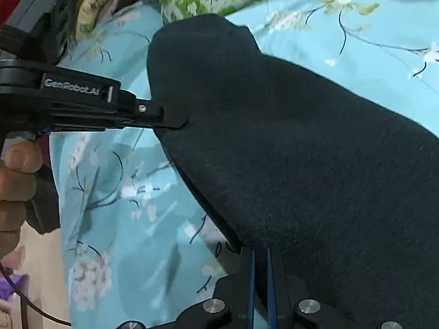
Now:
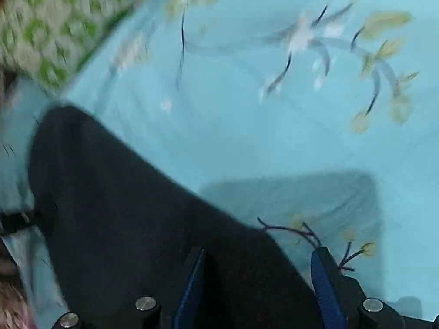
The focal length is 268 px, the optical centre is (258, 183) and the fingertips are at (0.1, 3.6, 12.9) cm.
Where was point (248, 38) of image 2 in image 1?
[397, 46]
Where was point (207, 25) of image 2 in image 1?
[363, 27]
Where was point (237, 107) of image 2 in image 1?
[394, 78]
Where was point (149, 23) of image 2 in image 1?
[306, 7]
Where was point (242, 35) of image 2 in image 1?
[393, 43]
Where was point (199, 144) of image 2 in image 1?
[367, 90]
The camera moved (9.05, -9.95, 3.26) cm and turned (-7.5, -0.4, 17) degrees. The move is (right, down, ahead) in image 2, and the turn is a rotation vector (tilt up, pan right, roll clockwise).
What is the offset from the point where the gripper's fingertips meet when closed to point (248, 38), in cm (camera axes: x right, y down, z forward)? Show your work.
Same point in image 1: (397, 46)
Lens distortion: too large to triangulate
Depth ≈ 14.4 cm
Right of the camera ≈ -0.6 cm
Down from the camera ≈ -8.7 cm
From the fingertips = (right, down, depth) − fingertips = (-0.6, -8.7, 14.4) − (0.1, 3.6, 12.9) = (-0.7, -12.3, 1.5) cm
Between the fingers? no
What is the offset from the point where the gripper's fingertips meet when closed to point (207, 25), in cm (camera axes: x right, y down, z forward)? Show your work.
Same point in image 1: (363, 27)
Lens distortion: too large to triangulate
Depth ≈ 16.1 cm
Right of the camera ≈ -3.5 cm
Down from the camera ≈ -11.0 cm
From the fingertips = (right, down, depth) − fingertips = (-3.5, -11.0, 16.1) − (0.1, 3.6, 12.9) = (-3.6, -14.6, 3.2) cm
Between the fingers? no
